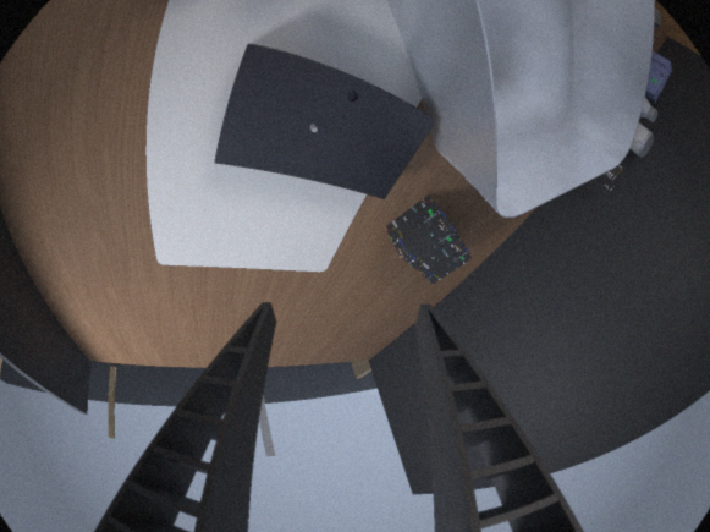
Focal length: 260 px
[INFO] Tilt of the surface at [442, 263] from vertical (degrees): 90
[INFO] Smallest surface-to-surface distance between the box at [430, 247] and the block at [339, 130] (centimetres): 9
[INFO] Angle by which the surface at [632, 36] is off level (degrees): 90
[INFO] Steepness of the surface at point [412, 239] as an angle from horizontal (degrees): 89
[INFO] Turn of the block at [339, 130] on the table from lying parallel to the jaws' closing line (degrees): 27
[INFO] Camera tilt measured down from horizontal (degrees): 37
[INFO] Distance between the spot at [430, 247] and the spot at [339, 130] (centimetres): 24
